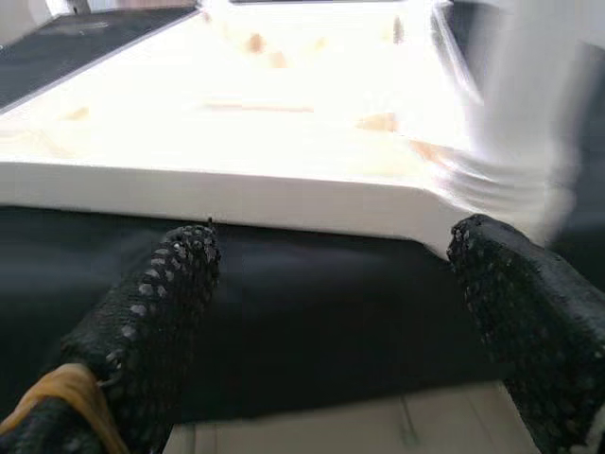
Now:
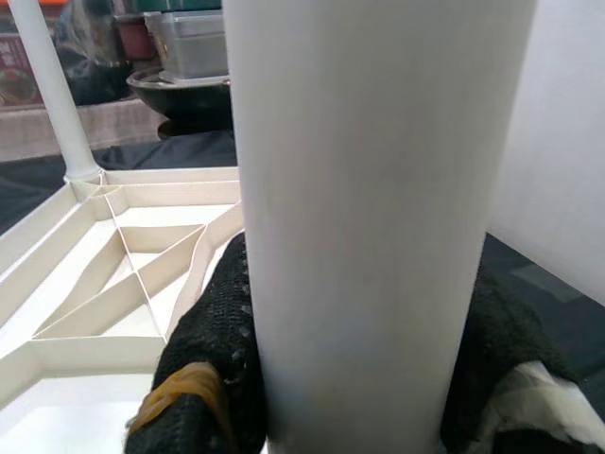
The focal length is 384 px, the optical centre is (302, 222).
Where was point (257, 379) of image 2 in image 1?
on the gripper
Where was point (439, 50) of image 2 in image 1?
out of view
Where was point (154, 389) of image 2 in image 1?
on the gripper
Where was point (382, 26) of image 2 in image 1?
out of view
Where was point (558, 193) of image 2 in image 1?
out of view
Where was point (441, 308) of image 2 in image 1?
out of view
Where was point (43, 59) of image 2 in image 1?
out of view
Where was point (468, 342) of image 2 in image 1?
out of view
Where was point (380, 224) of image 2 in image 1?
out of view
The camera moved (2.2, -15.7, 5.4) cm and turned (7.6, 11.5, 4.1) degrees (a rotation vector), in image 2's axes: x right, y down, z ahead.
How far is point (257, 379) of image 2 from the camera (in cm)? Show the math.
Same point in image 1: it moves with the camera, so can't triangulate
Depth: about 6.0 cm
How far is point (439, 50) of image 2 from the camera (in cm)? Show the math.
Same point in image 1: out of view, so can't triangulate
Depth: about 4.5 cm
